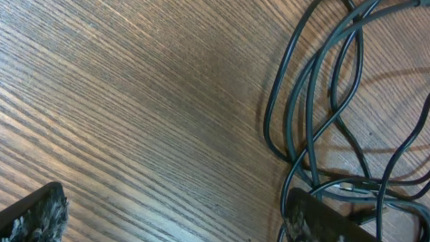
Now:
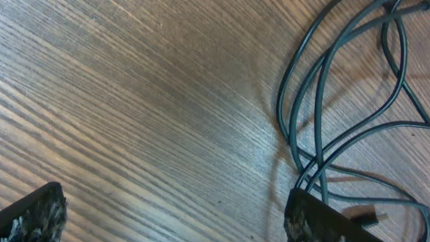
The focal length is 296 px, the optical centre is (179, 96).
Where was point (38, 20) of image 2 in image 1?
[35, 26]
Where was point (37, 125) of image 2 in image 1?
[34, 130]
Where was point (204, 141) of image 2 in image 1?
[201, 145]
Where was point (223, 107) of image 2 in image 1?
[220, 111]
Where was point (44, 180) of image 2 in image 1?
[42, 184]
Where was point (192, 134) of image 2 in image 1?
[189, 138]
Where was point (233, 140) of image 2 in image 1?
[230, 144]
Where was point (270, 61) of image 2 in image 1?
[266, 65]
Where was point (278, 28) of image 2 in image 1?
[274, 33]
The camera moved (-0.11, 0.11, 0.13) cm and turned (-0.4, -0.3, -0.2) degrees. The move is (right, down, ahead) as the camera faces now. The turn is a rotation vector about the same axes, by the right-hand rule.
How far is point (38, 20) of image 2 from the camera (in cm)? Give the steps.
Match in image 1: (35, 26)
Lens distortion: small
Without the rotation = (35, 26) rotated by (0.4, 0.3, 0.2) degrees = (37, 23)
Disparity in y = 23 − 20 = 3 px, too small to triangulate
Depth ≈ 14.2 cm
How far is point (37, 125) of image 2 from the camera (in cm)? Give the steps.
Match in image 1: (34, 130)
Lens distortion: small
Without the rotation = (34, 130) rotated by (0.4, 0.3, 0.2) degrees = (36, 127)
Disparity in y = 127 − 125 = 2 px, too small to triangulate
Depth ≈ 15.8 cm
